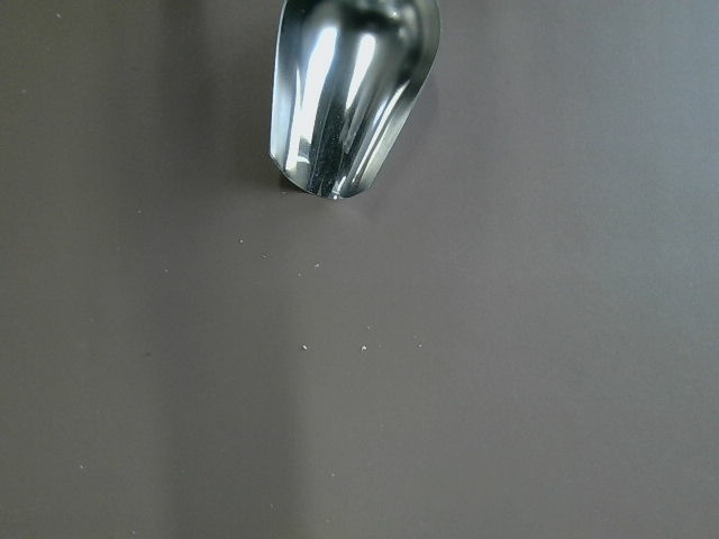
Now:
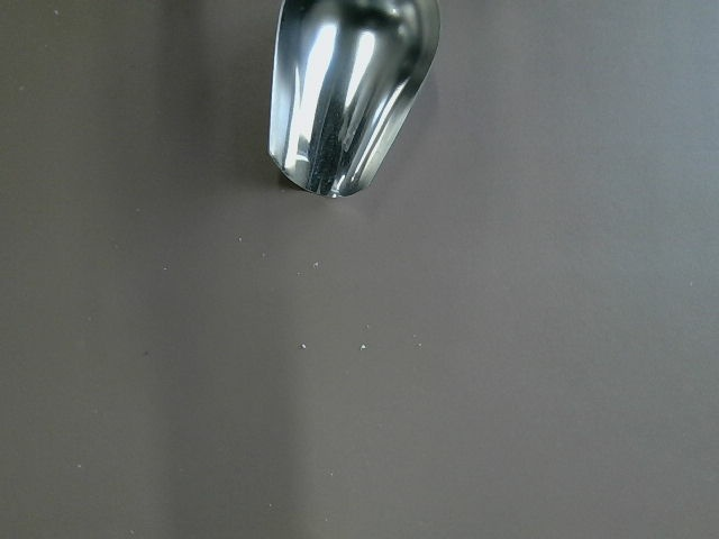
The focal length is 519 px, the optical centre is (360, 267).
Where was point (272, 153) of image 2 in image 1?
[273, 155]
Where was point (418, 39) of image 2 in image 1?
[418, 42]
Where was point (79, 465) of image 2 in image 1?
[81, 466]
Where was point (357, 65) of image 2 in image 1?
[358, 67]
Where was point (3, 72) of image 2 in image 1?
[6, 75]
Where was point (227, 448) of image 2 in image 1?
[228, 449]
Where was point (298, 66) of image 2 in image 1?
[299, 69]
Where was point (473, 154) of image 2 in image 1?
[473, 156]
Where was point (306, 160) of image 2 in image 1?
[307, 161]
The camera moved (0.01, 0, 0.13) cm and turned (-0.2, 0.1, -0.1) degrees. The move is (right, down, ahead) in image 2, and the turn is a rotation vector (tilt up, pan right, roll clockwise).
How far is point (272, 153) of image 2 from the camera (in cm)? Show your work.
In image 1: (273, 155)
Lens distortion: small
With the camera's turn undone = (273, 155) rotated by (0.2, -0.1, 0.1) degrees = (272, 153)
Disparity in x = 272 - 272 = 0 px, too small to triangulate
Estimated depth ≈ 32.6 cm
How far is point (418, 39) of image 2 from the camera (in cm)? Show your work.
In image 1: (418, 42)
Lens distortion: small
With the camera's turn undone = (418, 42) rotated by (0.2, -0.1, 0.1) degrees = (418, 40)
Disparity in y = 40 - 39 = 1 px, too small to triangulate
Estimated depth ≈ 31.2 cm
